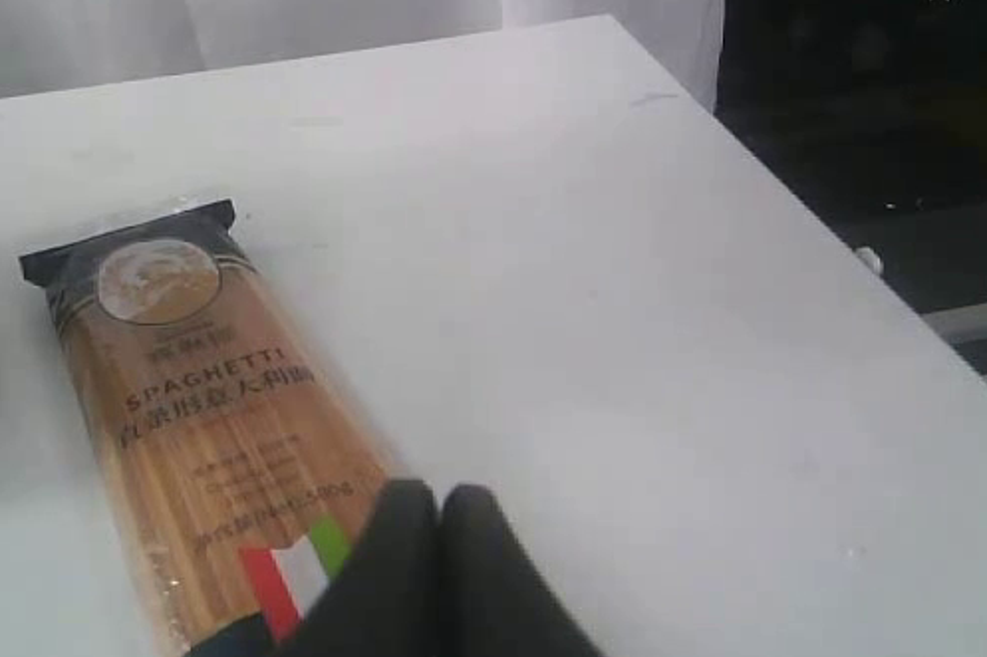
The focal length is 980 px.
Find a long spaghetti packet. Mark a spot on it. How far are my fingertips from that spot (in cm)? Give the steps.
Where the fingertips would meet: pixel (432, 556), depth ≈ 12.0 cm
Long spaghetti packet: pixel (243, 475), depth ≈ 32.3 cm
Forward = object depth − fingertip depth = 32.3 − 12.0 = 20.3 cm
Right of the fingertips ≈ -6.3 cm
Down from the fingertips ≈ 2.7 cm
Total distance = √(forward² + right² + down²) = √(20.3² + (-6.3)² + 2.7²) = 21.4 cm
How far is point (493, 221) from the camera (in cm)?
49.9
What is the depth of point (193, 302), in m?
0.405
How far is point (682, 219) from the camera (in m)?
0.487
